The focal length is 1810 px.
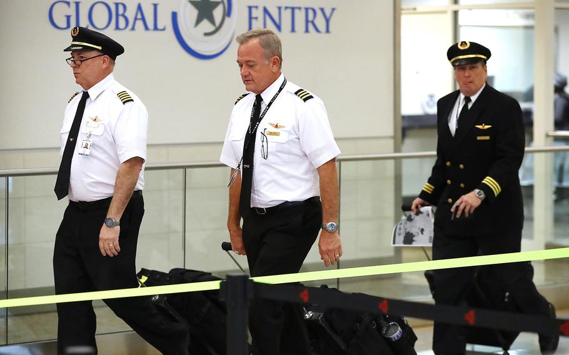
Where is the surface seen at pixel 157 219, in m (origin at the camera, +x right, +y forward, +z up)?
(-0.79, 11.31, -0.26)

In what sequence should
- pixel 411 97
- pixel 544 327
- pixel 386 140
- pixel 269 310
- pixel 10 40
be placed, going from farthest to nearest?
pixel 411 97 → pixel 386 140 → pixel 10 40 → pixel 269 310 → pixel 544 327

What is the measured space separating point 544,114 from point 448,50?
6754 mm

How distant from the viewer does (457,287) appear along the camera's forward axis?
401 inches

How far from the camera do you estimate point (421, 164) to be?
13254 millimetres

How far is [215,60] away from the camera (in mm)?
13036

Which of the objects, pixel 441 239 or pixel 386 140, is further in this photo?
pixel 386 140

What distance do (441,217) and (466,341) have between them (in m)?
1.12

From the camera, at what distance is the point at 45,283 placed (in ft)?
35.8

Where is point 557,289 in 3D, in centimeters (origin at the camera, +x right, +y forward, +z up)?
(202, 1345, -83)

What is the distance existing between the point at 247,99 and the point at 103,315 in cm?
270

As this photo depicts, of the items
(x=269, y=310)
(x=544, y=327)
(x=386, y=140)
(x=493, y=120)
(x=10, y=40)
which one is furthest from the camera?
(x=386, y=140)

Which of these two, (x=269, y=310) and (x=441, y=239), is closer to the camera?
(x=269, y=310)

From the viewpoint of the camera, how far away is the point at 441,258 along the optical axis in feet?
33.0

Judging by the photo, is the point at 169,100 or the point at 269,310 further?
the point at 169,100

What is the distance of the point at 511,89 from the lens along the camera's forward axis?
1862 centimetres

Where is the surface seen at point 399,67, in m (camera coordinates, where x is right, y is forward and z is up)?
(0.90, 14.19, 0.86)

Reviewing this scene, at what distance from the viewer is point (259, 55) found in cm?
819

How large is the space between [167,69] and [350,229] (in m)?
1.76

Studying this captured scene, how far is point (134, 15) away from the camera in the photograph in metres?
12.5

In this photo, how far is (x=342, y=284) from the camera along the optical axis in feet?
42.0

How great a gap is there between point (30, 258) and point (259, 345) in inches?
119

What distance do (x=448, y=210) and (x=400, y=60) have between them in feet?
14.0
